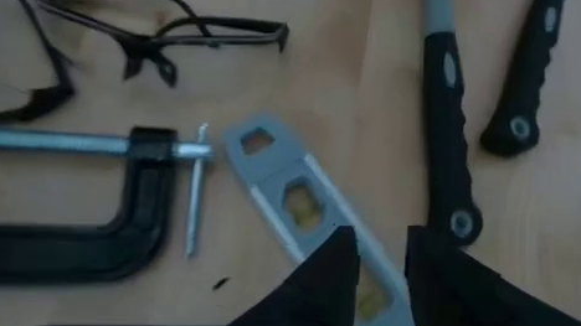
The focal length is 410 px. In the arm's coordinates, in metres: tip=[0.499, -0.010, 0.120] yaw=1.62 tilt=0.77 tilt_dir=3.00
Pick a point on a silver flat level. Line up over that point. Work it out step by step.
Silver flat level: at (312, 221)
Where the gripper would land: (317, 290)
Gap right in the image ≈ -0.005 m
Gap up in the image ≈ 0.036 m
Image right, in the arm's axes = (cos(yaw), sin(yaw)) = (cos(1.62), sin(1.62)) = (-0.049, 0.999)
Image up, in the arm's axes = (-sin(yaw), cos(yaw)) = (-0.999, -0.049)
Move = gap right · image right + gap up · image up = -0.005 · (-0.049, 0.999) + 0.036 · (-0.999, -0.049) = (-0.036, -0.007) m
New position = tip + move = (0.499, -0.010) + (-0.036, -0.007) = (0.463, -0.017) m
Distance to move = √((-0.036)² + (-0.007)²) = 0.037 m
Already lined up (within 0.02 m)? 0.037 ≥ 0.02, so no
